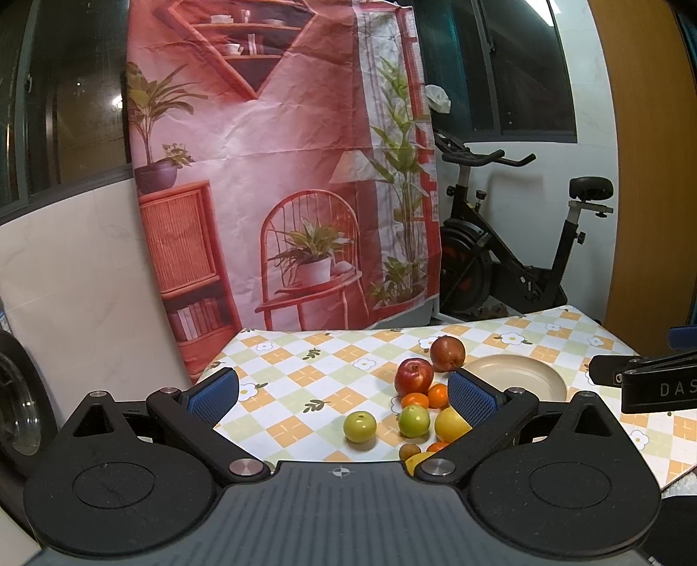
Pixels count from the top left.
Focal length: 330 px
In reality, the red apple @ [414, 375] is 6.4 centimeters wide.
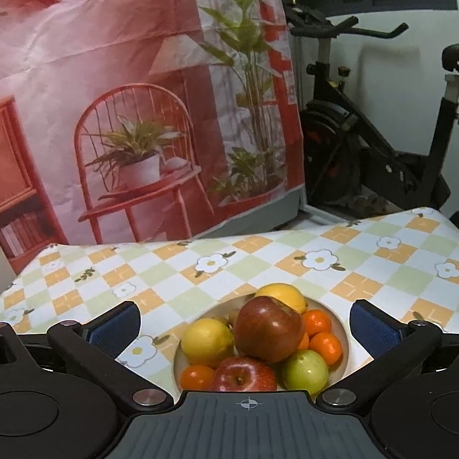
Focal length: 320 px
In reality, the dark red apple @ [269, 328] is 6.4 centimeters wide.
